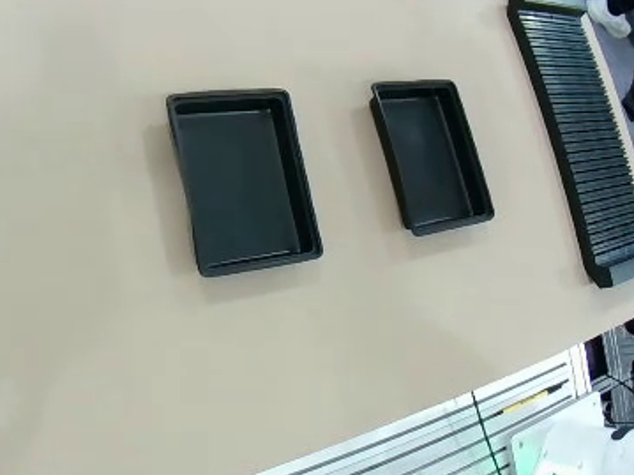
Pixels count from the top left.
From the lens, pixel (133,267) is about 60.0 cm away.
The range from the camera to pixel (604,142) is 97.8 cm.
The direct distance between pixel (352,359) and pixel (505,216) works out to 32.1 cm.
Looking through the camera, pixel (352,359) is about 69.9 cm away.
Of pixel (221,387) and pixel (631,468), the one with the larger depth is pixel (631,468).
